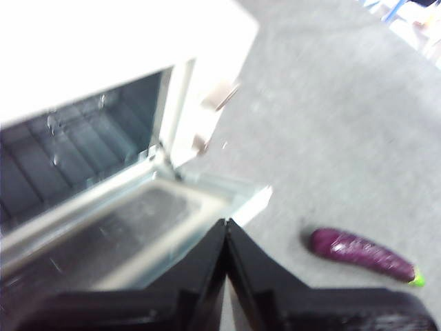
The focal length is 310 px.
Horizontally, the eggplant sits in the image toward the right.
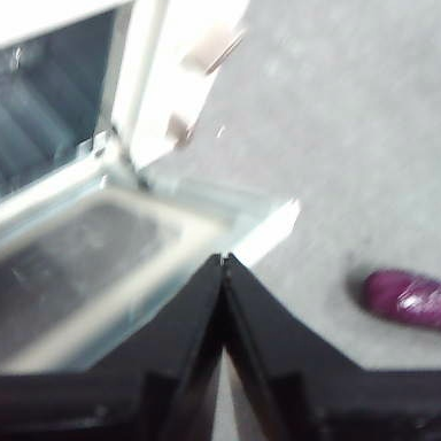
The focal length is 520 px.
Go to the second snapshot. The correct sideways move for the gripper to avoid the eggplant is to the left.
